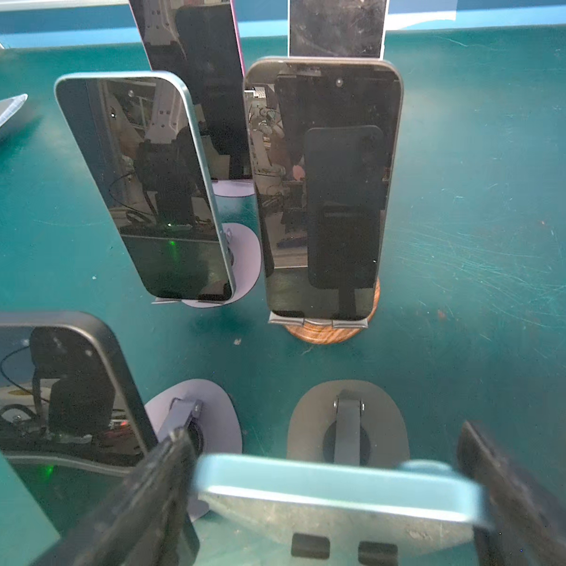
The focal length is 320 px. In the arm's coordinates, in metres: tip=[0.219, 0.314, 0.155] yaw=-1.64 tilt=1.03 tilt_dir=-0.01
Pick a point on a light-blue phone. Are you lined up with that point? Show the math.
Light-blue phone: pixel (334, 485)
Where the gripper would land if lowered vertically: (337, 459)
Error right in the image ≈ 0.007 m
Error up in the image ≈ -0.010 m
Image right, in the arm's axes = (cos(yaw), sin(yaw)) = (cos(-1.64), sin(-1.64)) = (-0.069, -0.998)
Image up, in the arm's axes = (-sin(yaw), cos(yaw)) = (0.998, -0.069)
Move = error right × image right + error up × image up = 0.007 × (-0.069, -0.998) + (-0.010) × (0.998, -0.069) = (-0.010, -0.006) m
Target = tip + move = (0.219, 0.314) + (-0.010, -0.006) = (0.209, 0.308) m
Length of the move = √((-0.010)² + (-0.006)²) = 0.012 m
Lined up (within 0.02 m)? 0.012 < 0.02, so yes
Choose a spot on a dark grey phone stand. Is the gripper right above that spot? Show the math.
Dark grey phone stand: pixel (383, 426)
Where the gripper would land if lowered vertically: (337, 459)
Error right in the image ≈ 0.033 m
Error up in the image ≈ 0.018 m
Image right, in the arm's axes = (cos(yaw), sin(yaw)) = (cos(-1.64), sin(-1.64)) = (-0.069, -0.998)
Image up, in the arm's axes = (-sin(yaw), cos(yaw)) = (0.998, -0.069)
Move = error right × image right + error up × image up = 0.033 × (-0.069, -0.998) + 0.018 × (0.998, -0.069) = (0.016, -0.034) m
Target = tip + move = (0.219, 0.314) + (0.016, -0.034) = (0.235, 0.280) m
Length of the move = √(0.016² + (-0.034)²) = 0.038 m
Lined up (within 0.02 m)? 0.038 ≥ 0.02, so no
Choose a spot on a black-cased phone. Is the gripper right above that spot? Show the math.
Black-cased phone: pixel (35, 392)
Where the gripper would land if lowered vertically: (337, 459)
Error right in the image ≈ -0.105 m
Error up in the image ≈ 0.018 m
Image right, in the arm's axes = (cos(yaw), sin(yaw)) = (cos(-1.64), sin(-1.64)) = (-0.069, -0.998)
Image up, in the arm's axes = (-sin(yaw), cos(yaw)) = (0.998, -0.069)
Move = error right × image right + error up × image up = -0.105 × (-0.069, -0.998) + 0.018 × (0.998, -0.069) = (0.025, 0.104) m
Target = tip + move = (0.219, 0.314) + (0.025, 0.104) = (0.244, 0.418) m
Length of the move = √(0.025² + 0.104²) = 0.107 m
Lined up (within 0.02 m)? 0.107 ≥ 0.02, so no
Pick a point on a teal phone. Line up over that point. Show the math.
Teal phone: pixel (148, 187)
Where the gripper would land if lowered vertically: (337, 459)
Error right in the image ≈ -0.102 m
Error up in the image ≈ 0.129 m
Image right, in the arm's axes = (cos(yaw), sin(yaw)) = (cos(-1.64), sin(-1.64)) = (-0.069, -0.998)
Image up, in the arm's axes = (-sin(yaw), cos(yaw)) = (0.998, -0.069)
Move = error right × image right + error up × image up = -0.102 × (-0.069, -0.998) + 0.129 × (0.998, -0.069) = (0.136, 0.093) m
Target = tip + move = (0.219, 0.314) + (0.136, 0.093) = (0.355, 0.407) m
Length of the move = √(0.136² + 0.093²) = 0.165 m
Lined up before moving (within 0.02 m)? 0.165 ≥ 0.02, so no
